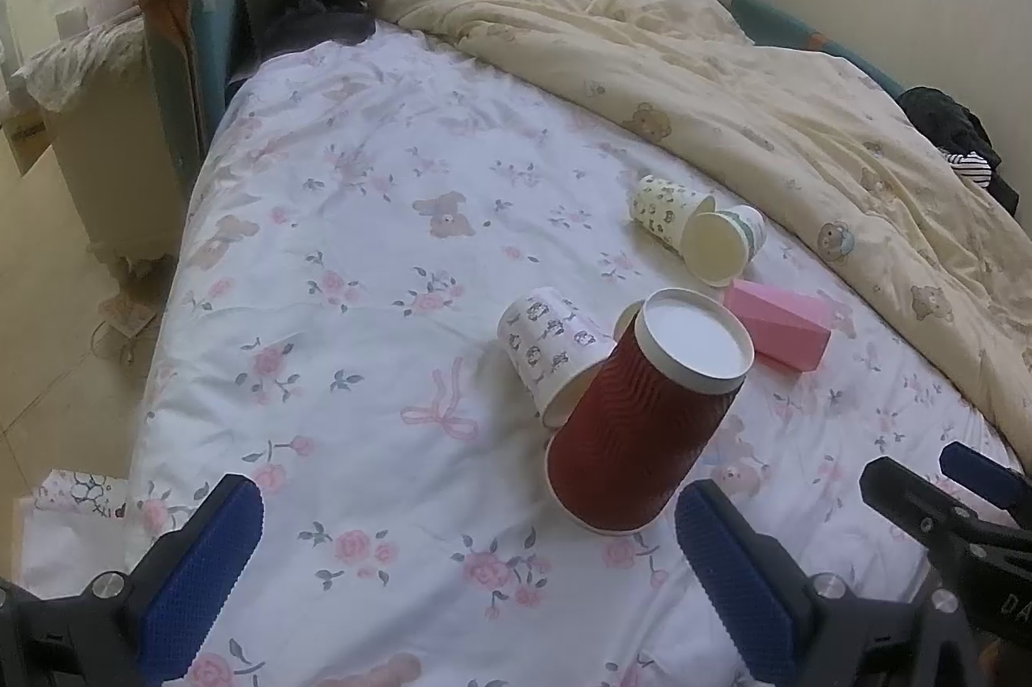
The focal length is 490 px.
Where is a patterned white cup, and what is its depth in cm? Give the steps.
Position in the image: (554, 346)
Endpoints: (522, 380), (581, 313)
Span in pixels = sqrt((581 - 522)^2 + (380 - 313)^2) = 89 px
Real span: about 5.5 cm
Distance = focal length * real span / span in pixels = 490 * 5.5 / 89 = 30.3 cm
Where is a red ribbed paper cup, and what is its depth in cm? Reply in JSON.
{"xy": [664, 388], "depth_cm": 19.6}
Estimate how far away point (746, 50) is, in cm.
80.8
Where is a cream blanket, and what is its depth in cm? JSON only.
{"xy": [796, 132], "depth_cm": 59.5}
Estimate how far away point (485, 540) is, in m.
0.248
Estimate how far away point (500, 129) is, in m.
0.559
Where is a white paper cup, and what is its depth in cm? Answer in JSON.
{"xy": [721, 242], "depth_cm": 39.9}
